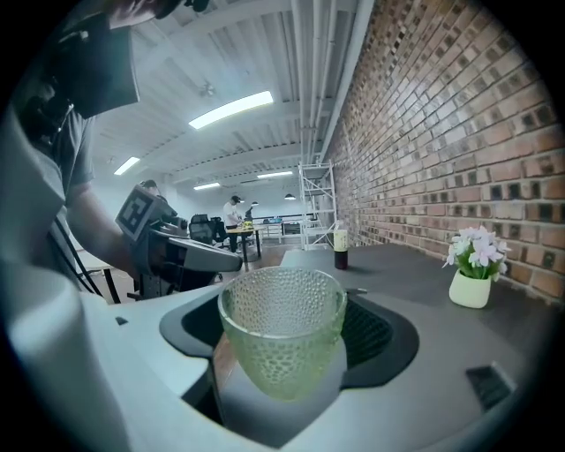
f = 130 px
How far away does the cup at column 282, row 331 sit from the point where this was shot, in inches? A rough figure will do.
4 in

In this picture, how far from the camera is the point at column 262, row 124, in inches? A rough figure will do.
95 in

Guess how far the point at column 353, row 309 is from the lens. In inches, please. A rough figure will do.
3 in

